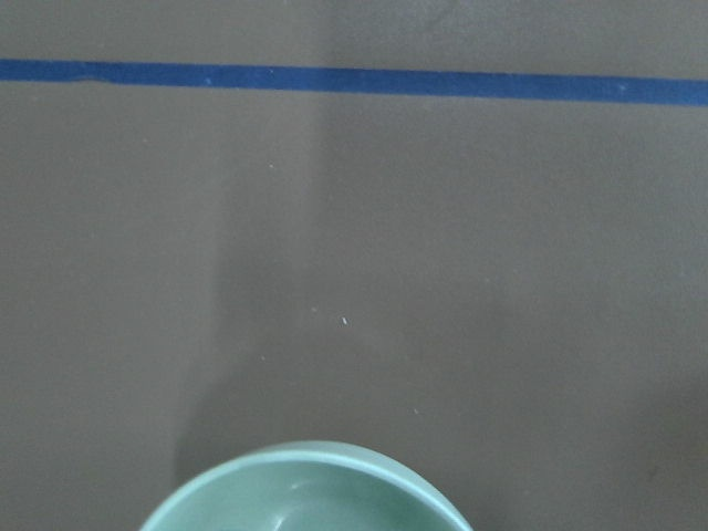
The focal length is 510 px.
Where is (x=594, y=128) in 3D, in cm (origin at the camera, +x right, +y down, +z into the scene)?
(9.4, -5.3, 20.1)

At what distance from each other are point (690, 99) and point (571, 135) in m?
0.05

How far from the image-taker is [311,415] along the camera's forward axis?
217 mm

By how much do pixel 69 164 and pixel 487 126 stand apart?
0.602 ft

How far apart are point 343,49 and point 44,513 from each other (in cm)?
24.5

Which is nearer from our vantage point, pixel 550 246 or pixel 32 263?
pixel 550 246

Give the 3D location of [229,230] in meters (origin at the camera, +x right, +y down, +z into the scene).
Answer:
(-0.054, -0.014, 0.220)

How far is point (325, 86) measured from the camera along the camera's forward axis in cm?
21.4

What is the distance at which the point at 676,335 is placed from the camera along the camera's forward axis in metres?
0.20

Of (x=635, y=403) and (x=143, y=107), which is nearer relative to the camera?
(x=635, y=403)

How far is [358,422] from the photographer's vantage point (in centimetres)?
21.5

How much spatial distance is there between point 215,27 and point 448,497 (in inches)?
8.72

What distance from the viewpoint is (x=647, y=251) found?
19.9cm

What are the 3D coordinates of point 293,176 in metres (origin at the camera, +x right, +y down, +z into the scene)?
(-0.026, -0.037, 0.217)

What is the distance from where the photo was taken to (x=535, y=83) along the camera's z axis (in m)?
0.20

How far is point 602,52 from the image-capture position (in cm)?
20.0

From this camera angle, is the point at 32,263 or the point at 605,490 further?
the point at 32,263

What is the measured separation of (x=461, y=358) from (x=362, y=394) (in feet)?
0.14

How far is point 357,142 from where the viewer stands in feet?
0.70

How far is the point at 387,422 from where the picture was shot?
21.3cm

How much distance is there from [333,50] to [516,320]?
134mm
